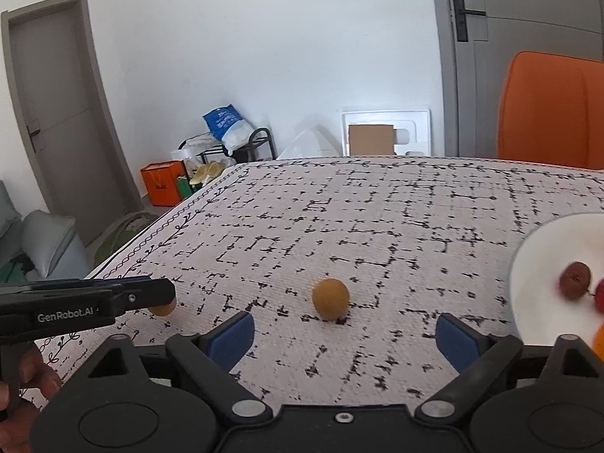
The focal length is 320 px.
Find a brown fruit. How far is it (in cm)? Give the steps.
Pixel: (329, 295)
Endpoints: (322, 280), (340, 317)
Apparent size = √((340 - 322)² + (317 - 280)²) = 41 px
True size ≈ 2.8 cm
Depth = focal length × true size / apparent size = 320 × 2.8 / 41 = 21.9 cm
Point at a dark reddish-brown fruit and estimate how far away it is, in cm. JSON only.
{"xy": [573, 283], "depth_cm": 17.1}
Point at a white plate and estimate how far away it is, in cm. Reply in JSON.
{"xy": [588, 239], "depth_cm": 19.6}
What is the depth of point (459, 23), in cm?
118.2
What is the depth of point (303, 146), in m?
1.61
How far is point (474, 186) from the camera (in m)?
0.33
